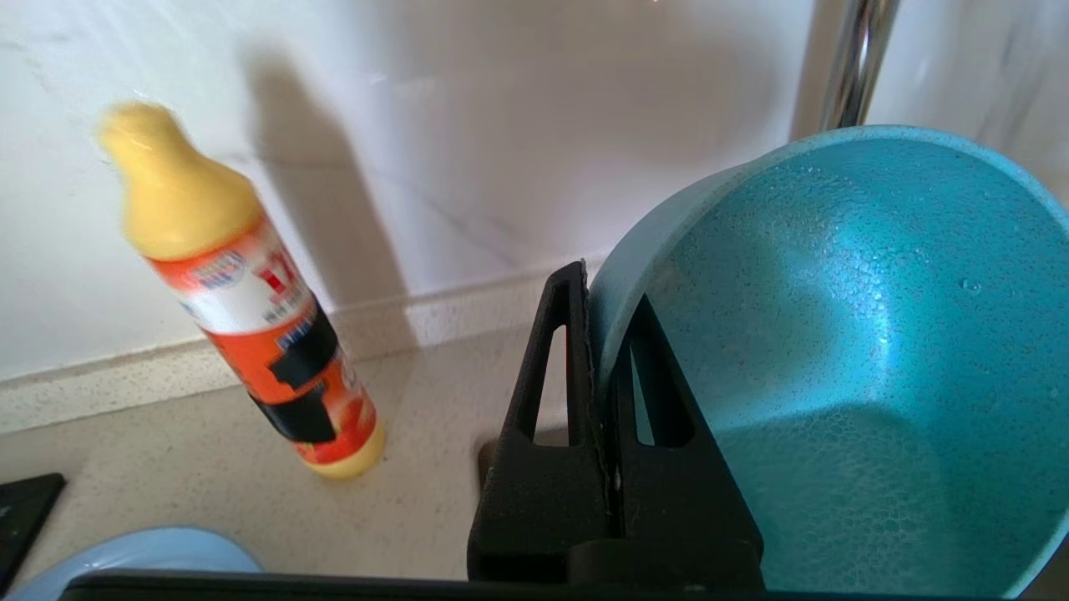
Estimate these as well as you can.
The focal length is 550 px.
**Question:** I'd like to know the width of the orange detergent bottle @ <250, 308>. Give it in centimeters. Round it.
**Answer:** 5 centimeters.

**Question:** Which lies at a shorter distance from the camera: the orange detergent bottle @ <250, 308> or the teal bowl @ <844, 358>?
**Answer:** The teal bowl.

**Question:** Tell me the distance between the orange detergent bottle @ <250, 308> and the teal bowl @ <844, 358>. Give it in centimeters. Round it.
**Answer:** 25 centimeters.

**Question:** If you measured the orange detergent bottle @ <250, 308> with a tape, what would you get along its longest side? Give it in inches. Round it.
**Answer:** 9 inches.

